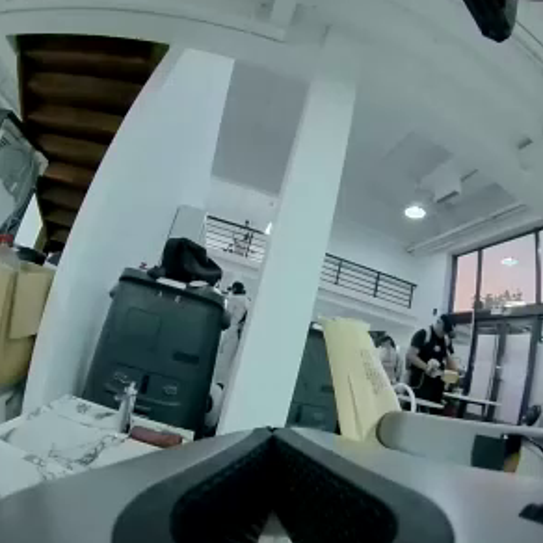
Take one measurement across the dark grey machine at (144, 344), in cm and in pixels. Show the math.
True span ≈ 54.5 cm
Endpoints: (101, 333), (215, 362)
Span in the image = √((215 − 101)² + (362 − 333)²) = 118 px
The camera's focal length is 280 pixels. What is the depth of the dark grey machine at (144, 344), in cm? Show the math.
Depth = focal length × true span / span in the image = 280 × 54.5 / 118 = 129.3 cm
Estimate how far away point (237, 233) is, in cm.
668.7
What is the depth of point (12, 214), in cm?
142.0
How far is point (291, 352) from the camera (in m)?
0.988
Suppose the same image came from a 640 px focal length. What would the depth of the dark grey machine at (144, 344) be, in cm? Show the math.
Depth = focal length × true span / span in the image = 640 × 54.5 / 118 = 295.6 cm
